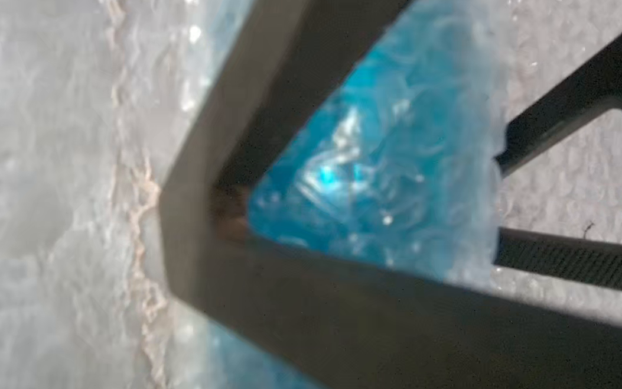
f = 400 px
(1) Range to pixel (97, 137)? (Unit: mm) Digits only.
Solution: 89
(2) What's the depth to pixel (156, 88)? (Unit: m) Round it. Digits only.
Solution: 0.09
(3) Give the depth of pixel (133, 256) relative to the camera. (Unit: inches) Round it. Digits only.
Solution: 4
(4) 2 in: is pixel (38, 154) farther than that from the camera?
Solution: Yes
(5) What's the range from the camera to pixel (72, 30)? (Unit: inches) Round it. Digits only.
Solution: 3
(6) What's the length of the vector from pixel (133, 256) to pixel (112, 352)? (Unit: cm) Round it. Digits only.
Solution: 2
